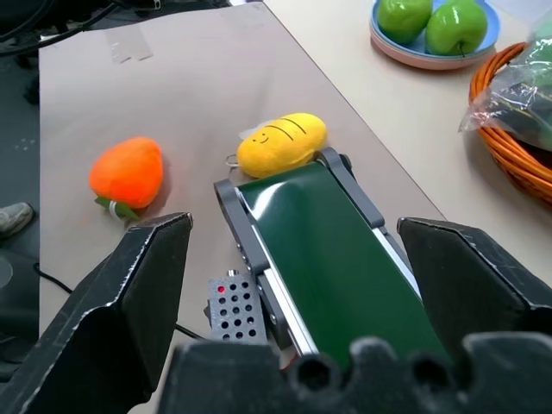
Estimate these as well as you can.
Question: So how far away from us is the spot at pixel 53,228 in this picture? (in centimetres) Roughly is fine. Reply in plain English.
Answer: The z-distance from the camera to the spot at pixel 53,228 is 34 cm.

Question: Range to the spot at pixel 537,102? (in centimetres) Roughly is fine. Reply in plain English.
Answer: Along the camera's viewing axis, the spot at pixel 537,102 is 33 cm out.

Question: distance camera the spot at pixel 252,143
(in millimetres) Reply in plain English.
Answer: The spot at pixel 252,143 lies at roughly 359 mm from the camera.

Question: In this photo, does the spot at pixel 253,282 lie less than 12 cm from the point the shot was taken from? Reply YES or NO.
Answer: NO

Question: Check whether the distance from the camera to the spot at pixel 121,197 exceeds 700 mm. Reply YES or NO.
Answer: NO

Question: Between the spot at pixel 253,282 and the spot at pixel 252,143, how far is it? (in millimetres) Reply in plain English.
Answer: Taking depth into account, the spot at pixel 252,143 and the spot at pixel 253,282 are 155 mm apart.

